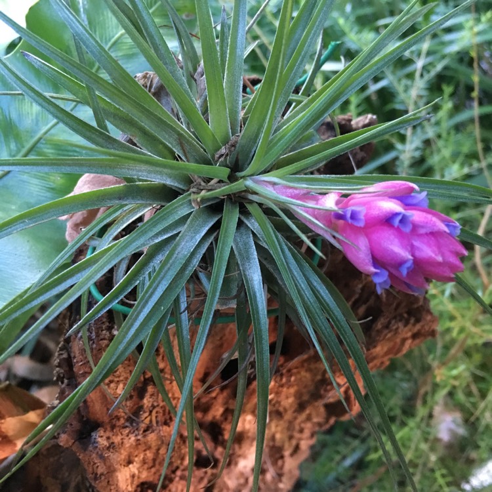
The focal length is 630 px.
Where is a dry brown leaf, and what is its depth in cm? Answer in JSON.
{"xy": [92, 213], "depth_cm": 28.7}
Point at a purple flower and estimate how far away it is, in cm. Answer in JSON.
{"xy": [386, 233], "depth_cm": 19.7}
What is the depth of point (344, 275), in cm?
31.9
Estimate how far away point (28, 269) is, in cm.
29.8
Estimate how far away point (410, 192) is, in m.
0.202
